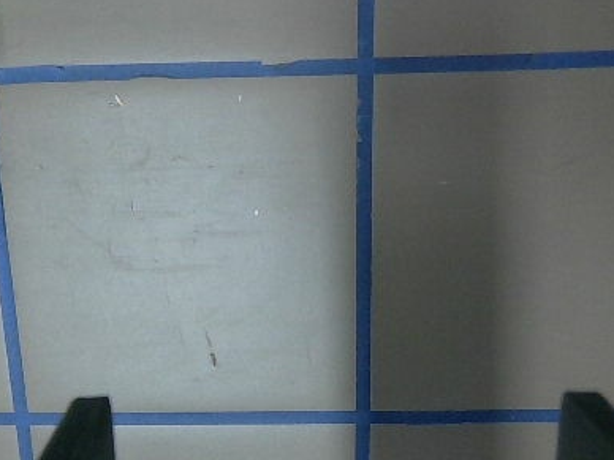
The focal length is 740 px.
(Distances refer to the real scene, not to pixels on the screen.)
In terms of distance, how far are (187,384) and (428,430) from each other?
170 millimetres

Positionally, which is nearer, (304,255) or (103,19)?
(103,19)

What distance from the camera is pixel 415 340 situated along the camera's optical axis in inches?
19.69

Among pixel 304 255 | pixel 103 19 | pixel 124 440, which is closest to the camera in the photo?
pixel 103 19

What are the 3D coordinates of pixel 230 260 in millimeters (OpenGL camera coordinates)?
(-51, -20, -486)

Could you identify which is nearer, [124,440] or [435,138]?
[435,138]

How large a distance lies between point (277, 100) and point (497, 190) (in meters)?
0.150

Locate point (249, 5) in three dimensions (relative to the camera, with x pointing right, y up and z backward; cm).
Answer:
(-3.5, 13.6, -44.6)

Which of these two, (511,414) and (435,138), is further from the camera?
(511,414)

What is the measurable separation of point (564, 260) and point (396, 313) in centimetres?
11.3

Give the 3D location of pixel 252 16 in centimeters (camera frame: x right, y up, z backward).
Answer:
(-3.3, 12.9, -44.8)

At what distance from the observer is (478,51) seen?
453 millimetres

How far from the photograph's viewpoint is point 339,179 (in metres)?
0.472

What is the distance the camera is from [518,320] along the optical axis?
0.496 metres

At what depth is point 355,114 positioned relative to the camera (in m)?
0.462

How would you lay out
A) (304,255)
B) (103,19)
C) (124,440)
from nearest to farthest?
(103,19), (304,255), (124,440)

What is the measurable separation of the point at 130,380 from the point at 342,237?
0.581 feet

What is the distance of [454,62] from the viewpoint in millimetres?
454

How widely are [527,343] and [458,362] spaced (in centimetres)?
4.8

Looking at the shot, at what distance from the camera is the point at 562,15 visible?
0.447m

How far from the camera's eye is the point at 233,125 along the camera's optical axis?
0.464 meters

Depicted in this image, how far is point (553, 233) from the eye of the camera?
481 mm

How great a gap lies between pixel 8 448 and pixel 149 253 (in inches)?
7.16
